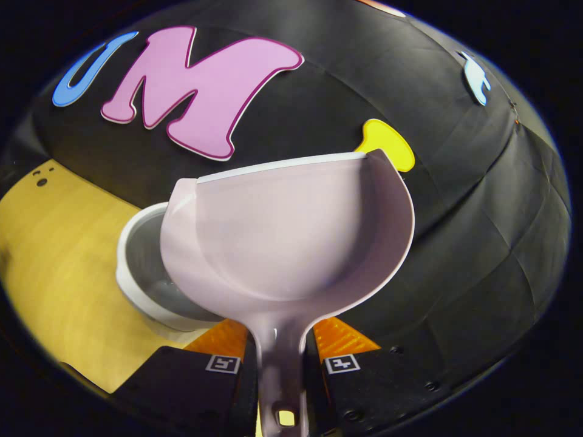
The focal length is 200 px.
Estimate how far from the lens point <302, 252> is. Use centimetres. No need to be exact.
Its depth is about 16 cm.
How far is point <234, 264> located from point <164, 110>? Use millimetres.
Looks like 349 mm.
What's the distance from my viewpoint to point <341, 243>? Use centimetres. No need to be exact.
It's 16 cm away.
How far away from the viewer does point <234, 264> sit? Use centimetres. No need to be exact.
That's 16 cm.
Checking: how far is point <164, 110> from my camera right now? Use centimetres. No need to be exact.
That's 25 cm.
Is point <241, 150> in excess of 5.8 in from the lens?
Yes
